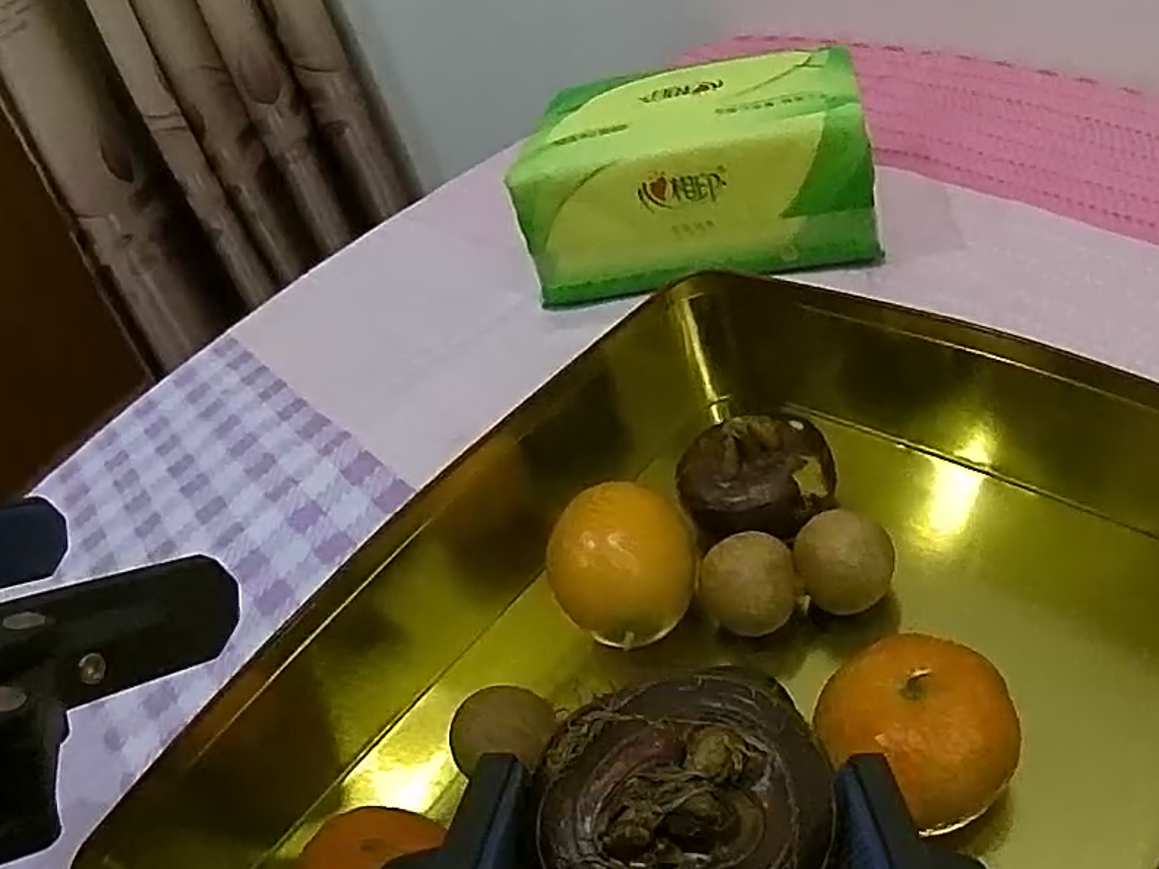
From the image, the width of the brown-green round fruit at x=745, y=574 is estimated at 2.3 centimeters.
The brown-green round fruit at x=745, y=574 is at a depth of 20.8 centimeters.
